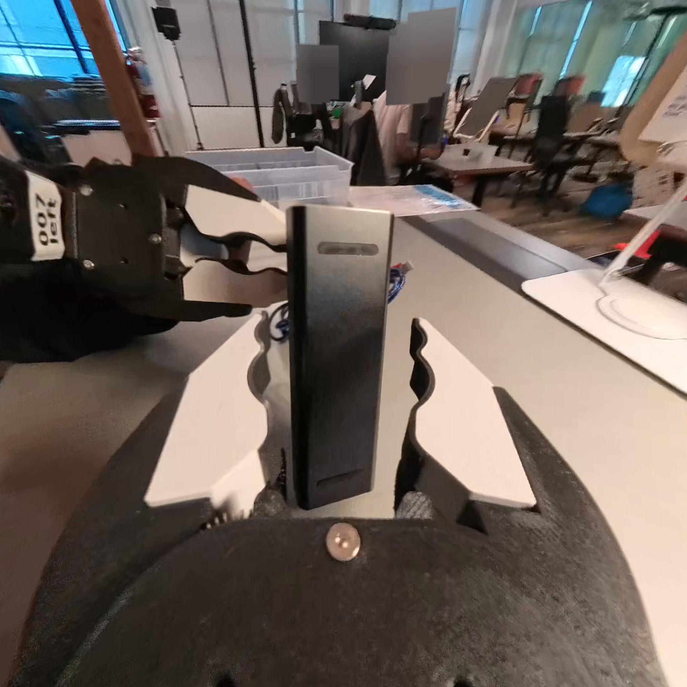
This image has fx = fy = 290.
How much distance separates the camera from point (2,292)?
around 24.8 centimeters
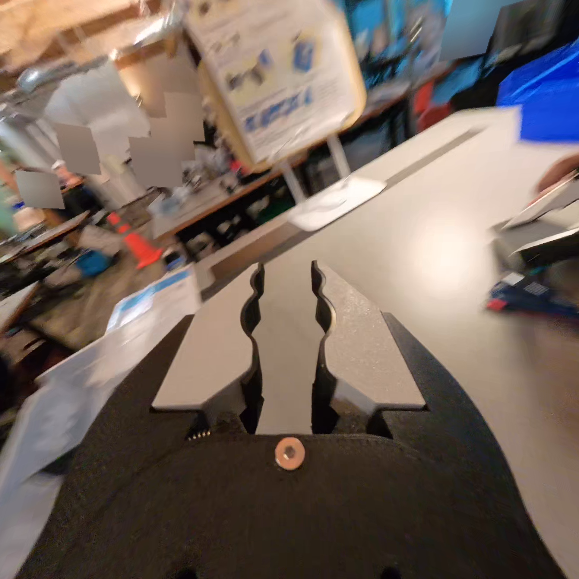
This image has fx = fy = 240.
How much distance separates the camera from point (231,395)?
around 6.8 centimeters
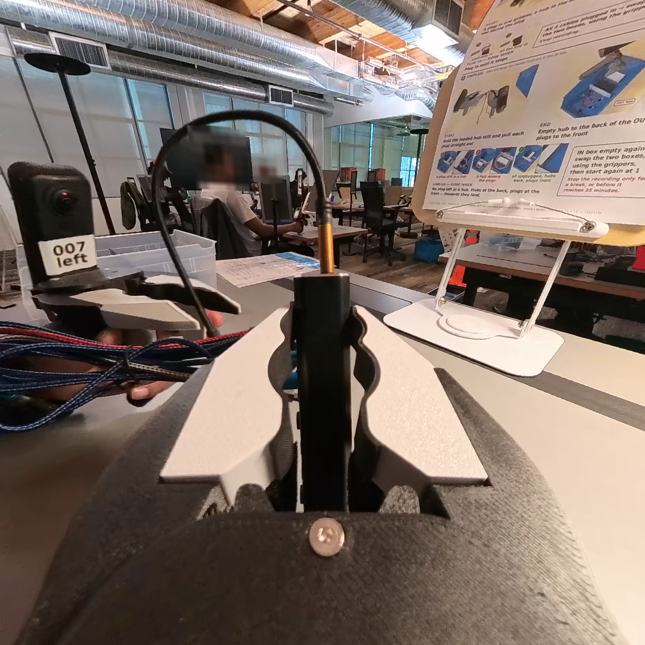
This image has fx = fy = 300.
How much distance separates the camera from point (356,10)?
around 307.6 centimeters
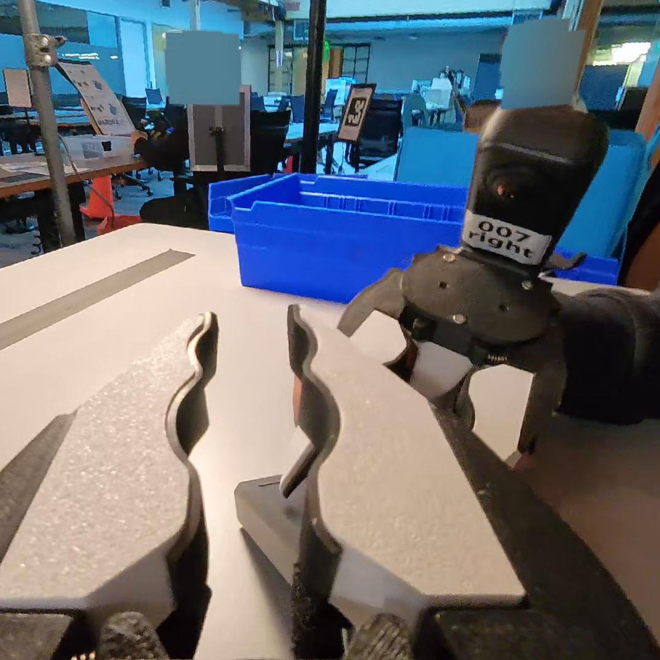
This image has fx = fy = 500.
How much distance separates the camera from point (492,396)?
around 22.9 centimeters
